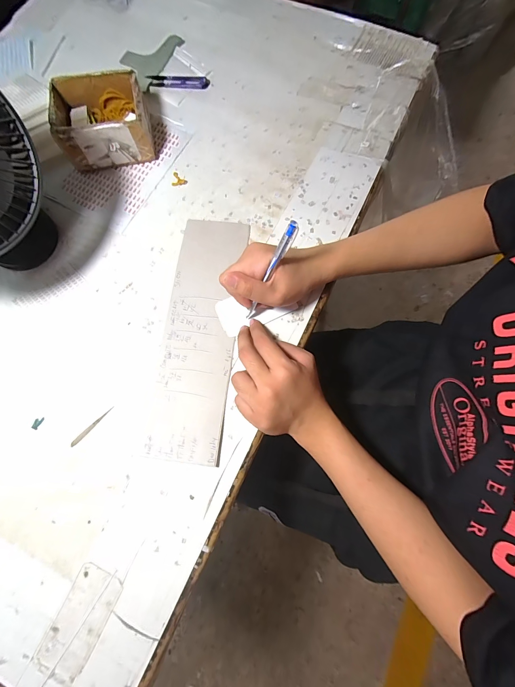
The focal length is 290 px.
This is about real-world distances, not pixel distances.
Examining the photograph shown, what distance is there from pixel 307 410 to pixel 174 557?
8.39 inches

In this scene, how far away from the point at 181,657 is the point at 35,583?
1.023 m

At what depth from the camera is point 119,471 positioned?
335 mm

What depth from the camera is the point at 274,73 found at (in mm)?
490

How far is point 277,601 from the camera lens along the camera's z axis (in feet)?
3.408

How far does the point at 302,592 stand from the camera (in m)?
1.059

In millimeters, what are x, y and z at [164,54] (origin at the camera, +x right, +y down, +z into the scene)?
(-160, -497, 503)

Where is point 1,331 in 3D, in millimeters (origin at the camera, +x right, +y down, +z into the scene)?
(-336, -16, 384)

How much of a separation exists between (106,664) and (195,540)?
13.5 cm

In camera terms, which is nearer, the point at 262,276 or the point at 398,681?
the point at 262,276

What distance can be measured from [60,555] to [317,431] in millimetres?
312

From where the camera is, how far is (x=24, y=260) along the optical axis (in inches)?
15.82

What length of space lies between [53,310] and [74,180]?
21.2cm

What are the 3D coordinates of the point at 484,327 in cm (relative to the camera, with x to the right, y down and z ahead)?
(21.4, -1.5, 27.6)

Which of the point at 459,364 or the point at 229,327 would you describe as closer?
the point at 459,364

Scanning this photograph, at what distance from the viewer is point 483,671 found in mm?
212

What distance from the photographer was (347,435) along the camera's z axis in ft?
1.098

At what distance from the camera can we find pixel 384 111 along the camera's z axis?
17.96 inches

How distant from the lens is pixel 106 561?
0.313 m

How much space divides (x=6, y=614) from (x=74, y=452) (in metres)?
0.164

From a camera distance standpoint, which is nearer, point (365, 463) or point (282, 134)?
point (365, 463)

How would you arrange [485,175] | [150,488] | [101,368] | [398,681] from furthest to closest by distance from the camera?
[485,175]
[398,681]
[101,368]
[150,488]

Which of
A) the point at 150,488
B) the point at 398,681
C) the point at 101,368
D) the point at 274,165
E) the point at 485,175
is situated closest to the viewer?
the point at 150,488
